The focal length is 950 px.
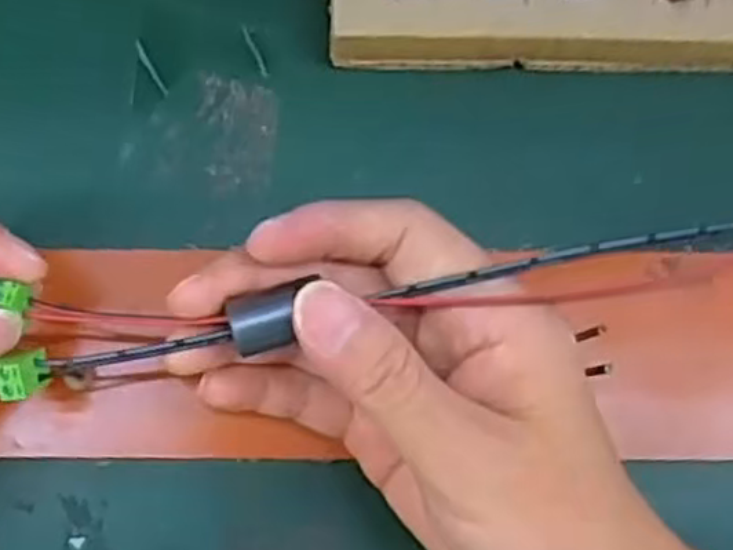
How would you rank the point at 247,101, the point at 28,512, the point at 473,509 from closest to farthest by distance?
1. the point at 473,509
2. the point at 28,512
3. the point at 247,101

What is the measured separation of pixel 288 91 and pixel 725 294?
168 millimetres

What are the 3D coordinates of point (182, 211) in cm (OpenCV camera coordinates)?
(-6.7, -2.3, 33.7)

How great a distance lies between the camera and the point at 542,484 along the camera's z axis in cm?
25.6

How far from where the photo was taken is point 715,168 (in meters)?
0.371

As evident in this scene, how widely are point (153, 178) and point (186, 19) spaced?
0.061m

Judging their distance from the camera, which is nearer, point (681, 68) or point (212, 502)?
point (212, 502)

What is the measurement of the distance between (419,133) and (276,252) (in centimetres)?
11.6

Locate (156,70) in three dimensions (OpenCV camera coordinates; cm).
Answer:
(-7.8, -7.5, 34.4)

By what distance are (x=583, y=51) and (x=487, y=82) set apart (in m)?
0.035

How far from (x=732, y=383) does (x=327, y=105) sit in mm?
170

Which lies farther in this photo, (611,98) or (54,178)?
(611,98)

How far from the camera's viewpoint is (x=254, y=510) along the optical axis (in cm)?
32.0

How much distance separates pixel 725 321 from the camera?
343 mm

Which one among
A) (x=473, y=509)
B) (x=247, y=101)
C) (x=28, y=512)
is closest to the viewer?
(x=473, y=509)

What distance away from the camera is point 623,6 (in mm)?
344

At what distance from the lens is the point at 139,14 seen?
1.134 feet

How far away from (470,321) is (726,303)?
0.407ft

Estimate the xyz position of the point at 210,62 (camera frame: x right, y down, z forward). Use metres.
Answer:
(-0.058, -0.078, 0.347)

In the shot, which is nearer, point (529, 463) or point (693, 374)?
point (529, 463)

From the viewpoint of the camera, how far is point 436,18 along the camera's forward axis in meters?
0.336

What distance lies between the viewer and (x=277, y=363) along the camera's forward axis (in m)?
0.287

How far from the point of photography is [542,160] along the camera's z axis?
35.8 centimetres
